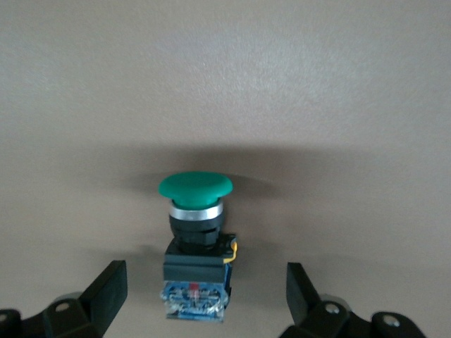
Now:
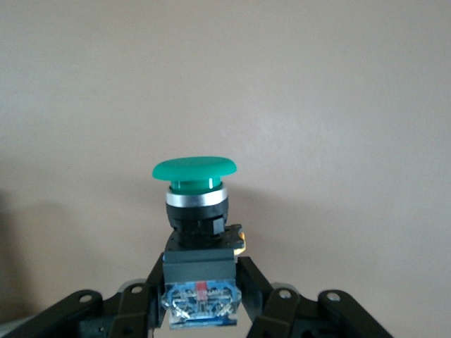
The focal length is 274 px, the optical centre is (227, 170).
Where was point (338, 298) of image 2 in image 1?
on the gripper
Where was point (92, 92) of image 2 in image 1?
out of view
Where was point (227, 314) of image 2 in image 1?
moved
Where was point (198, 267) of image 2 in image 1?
moved
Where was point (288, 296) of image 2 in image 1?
on the gripper
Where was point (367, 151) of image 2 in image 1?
out of view
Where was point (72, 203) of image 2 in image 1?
out of view
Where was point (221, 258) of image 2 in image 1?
moved
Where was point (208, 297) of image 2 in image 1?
moved
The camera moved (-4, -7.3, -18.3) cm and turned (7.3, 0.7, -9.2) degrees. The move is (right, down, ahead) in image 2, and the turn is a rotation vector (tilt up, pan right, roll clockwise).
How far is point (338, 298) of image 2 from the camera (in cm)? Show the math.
Match in image 1: it moves with the camera, so can't triangulate
Depth: about 10.6 cm
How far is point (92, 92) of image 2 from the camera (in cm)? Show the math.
Match in image 1: out of view, so can't triangulate
Depth: about 35.7 cm
